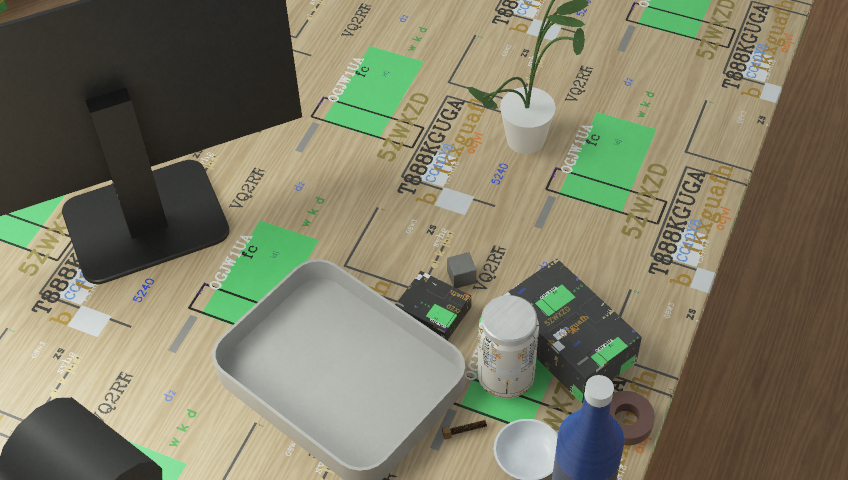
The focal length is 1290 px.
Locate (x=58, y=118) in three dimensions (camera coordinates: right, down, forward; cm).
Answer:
(-47.8, -15.9, 169.2)

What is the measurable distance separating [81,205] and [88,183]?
13.3cm

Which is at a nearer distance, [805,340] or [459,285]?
[459,285]

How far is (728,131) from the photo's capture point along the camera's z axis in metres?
2.00

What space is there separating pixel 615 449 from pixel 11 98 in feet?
2.84

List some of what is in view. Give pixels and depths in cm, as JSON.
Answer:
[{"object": "cube", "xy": [461, 270], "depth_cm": 181.2}]

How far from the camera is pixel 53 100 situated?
1.67 m

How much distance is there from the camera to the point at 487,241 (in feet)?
6.18

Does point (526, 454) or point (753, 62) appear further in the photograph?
point (753, 62)

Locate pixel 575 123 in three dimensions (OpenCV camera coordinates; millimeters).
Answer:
(236, -182, 2017)

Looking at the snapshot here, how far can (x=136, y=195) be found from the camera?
5.977 ft

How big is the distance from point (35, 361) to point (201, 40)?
499mm

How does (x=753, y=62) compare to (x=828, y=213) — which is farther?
(x=828, y=213)

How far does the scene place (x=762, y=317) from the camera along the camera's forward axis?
265.3cm

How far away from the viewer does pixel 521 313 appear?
64.35 inches

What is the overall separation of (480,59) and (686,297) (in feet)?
1.80

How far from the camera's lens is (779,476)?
2.44m

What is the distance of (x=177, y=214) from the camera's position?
6.274 ft
